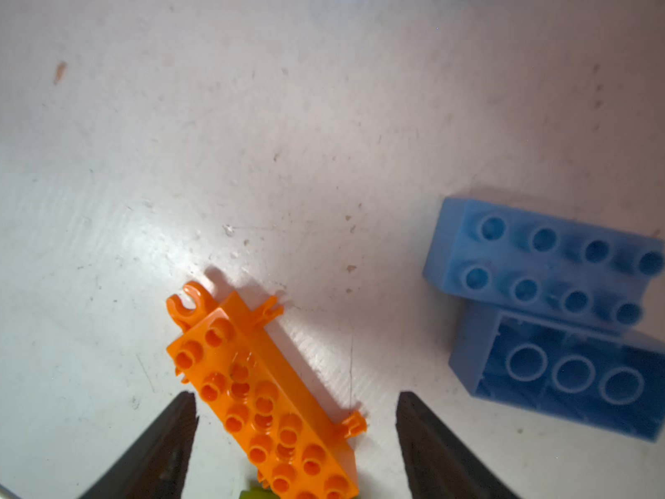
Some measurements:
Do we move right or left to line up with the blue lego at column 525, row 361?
Going by the photo, right.
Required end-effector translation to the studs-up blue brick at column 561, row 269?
0.094m right, 0.037m up and 0.024m forward, gripper frame.
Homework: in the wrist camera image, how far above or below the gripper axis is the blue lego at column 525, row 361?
It's 0.004m up.
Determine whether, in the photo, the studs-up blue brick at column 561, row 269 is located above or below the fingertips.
In the photo, the studs-up blue brick at column 561, row 269 is above the fingertips.
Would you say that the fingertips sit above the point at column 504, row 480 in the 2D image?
Yes.
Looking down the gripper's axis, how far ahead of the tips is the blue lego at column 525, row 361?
I'd say 0.016m.
